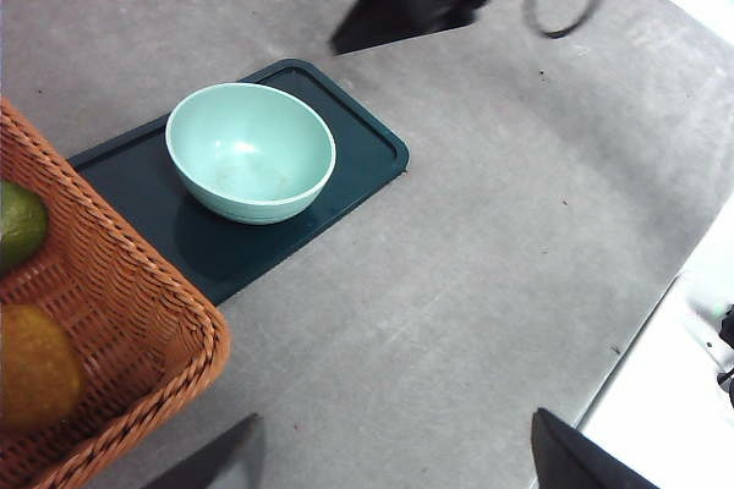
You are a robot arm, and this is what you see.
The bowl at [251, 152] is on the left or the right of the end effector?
left
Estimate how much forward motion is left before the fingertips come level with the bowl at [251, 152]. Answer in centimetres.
37.8 cm
